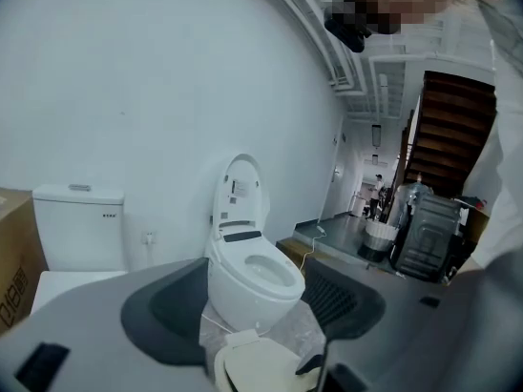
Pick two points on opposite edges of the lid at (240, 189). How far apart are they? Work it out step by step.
True size ~ 47.2 cm
Opposite edges: (240, 154), (240, 225)
Apparent size = 225 - 154 = 71 px
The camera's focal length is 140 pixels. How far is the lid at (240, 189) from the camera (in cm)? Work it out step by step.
Distance from the camera = focal length * true size / apparent size = 140 * 47.2 / 71 = 93.1 cm
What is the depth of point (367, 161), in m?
4.533
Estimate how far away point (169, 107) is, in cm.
58.6
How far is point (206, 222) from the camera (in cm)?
89.7
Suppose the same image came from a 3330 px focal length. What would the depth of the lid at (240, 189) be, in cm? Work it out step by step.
Distance from the camera = focal length * true size / apparent size = 3330 * 47.2 / 71 = 2213.7 cm
